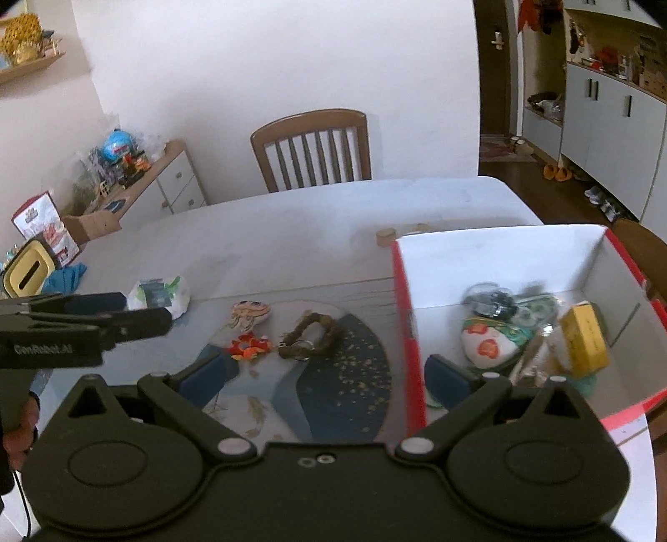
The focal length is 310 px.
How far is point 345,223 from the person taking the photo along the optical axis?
20.79 inches

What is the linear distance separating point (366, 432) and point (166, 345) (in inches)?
11.97

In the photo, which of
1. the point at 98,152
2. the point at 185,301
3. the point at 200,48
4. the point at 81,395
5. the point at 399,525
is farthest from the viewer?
the point at 98,152

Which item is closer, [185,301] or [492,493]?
[492,493]

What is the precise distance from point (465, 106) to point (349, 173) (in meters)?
0.602

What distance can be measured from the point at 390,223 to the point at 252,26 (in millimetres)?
1017

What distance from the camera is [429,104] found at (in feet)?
3.539

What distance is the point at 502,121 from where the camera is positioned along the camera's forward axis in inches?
94.65

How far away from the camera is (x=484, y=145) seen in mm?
2379

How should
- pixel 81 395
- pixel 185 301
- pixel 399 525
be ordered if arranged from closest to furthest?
pixel 399 525
pixel 81 395
pixel 185 301

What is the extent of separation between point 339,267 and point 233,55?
105.9 cm

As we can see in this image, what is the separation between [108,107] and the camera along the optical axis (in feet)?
3.220

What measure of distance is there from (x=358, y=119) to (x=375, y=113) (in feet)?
0.446

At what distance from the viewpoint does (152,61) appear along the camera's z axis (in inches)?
34.69

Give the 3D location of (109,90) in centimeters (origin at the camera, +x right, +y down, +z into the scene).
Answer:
(-98.2, -88.0, 92.7)

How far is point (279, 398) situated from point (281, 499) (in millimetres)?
294

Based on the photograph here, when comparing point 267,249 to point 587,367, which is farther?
point 267,249

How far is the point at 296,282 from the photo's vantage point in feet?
1.464

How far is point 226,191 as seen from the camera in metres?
1.355

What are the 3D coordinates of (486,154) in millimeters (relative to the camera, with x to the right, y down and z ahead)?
(1387, -1144, 2277)

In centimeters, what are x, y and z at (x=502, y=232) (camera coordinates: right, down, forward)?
(18.4, -5.6, 28.6)

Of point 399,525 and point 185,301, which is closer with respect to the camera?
point 399,525

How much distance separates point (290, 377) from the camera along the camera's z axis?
0.336m
